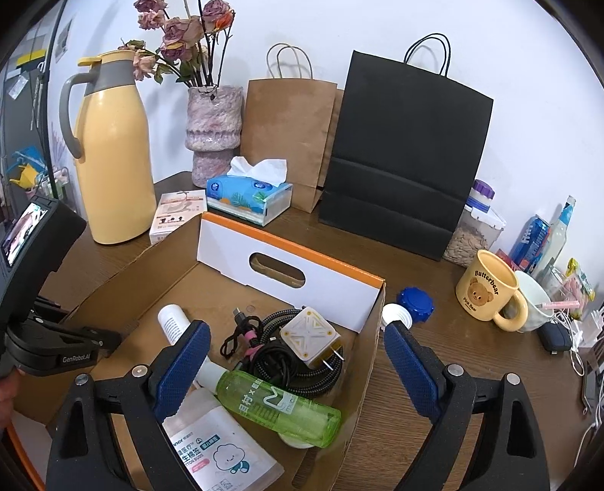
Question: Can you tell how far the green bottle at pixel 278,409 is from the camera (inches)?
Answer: 4.8 inches

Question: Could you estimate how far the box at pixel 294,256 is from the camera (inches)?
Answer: 9.3 inches

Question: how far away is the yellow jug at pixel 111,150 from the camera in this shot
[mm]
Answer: 224 millimeters

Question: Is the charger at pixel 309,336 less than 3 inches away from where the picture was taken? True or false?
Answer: false

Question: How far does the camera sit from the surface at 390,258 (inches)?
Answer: 14.8 inches

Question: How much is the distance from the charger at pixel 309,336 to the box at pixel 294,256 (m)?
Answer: 0.084 meters

